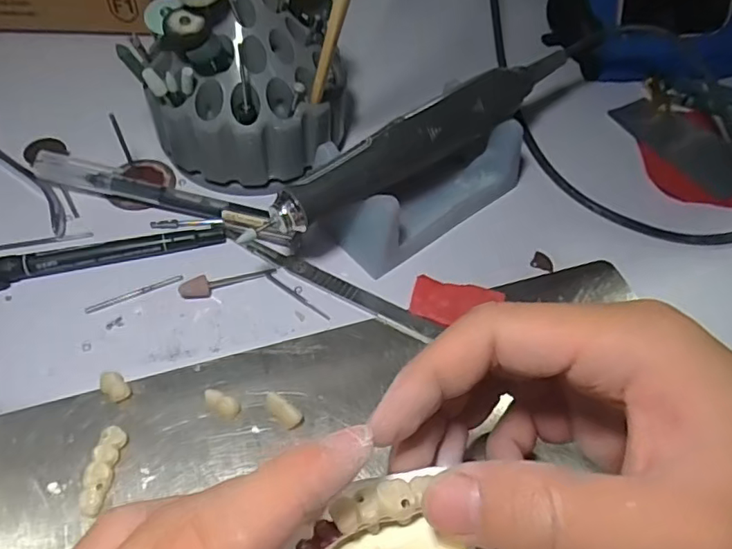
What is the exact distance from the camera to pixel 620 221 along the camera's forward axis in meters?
0.304

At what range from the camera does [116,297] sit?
256 mm

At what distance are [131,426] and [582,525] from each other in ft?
0.563

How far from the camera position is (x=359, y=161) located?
0.796 ft

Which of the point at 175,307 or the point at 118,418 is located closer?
the point at 118,418

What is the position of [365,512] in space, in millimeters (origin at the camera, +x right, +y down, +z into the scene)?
(0, 65, 152)

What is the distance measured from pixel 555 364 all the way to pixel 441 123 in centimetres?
14.4

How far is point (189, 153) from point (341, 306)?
111 mm

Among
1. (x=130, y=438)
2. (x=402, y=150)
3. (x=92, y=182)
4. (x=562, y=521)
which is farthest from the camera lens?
(x=92, y=182)

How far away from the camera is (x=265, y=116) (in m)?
0.264

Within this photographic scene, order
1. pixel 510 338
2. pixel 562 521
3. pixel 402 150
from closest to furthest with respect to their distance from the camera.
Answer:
pixel 562 521
pixel 510 338
pixel 402 150

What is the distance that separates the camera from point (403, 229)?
0.283 metres

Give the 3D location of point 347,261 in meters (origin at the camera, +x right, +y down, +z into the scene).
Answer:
(-0.009, -0.006, 0.277)

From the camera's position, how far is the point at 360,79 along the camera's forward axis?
36.9cm

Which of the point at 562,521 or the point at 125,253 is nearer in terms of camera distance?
the point at 562,521

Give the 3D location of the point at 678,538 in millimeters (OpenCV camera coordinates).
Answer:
(67, 57, 120)

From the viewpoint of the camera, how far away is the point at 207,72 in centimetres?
25.6

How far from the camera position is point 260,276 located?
0.879 feet

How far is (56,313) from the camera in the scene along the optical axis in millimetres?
249

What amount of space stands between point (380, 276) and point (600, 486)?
0.160m

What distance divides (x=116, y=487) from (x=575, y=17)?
40.1 centimetres

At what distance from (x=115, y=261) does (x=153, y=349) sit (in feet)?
0.167

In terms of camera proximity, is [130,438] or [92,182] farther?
[92,182]
